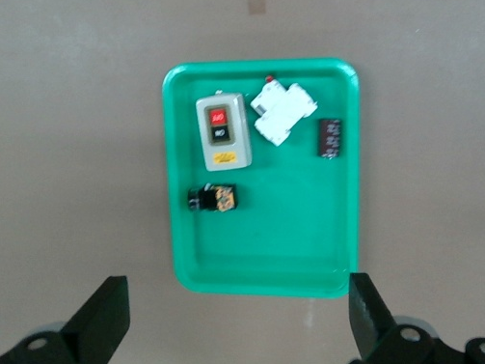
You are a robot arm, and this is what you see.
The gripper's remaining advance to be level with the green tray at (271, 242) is 379 millimetres.
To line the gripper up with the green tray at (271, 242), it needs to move 20 millimetres right.
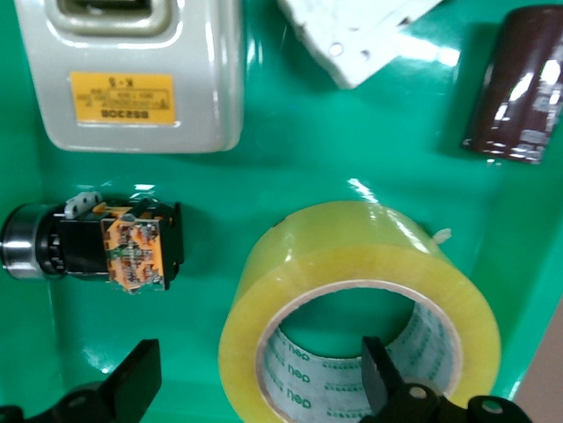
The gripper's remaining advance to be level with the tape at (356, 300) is 17 millimetres.
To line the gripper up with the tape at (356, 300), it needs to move 49 millimetres right.
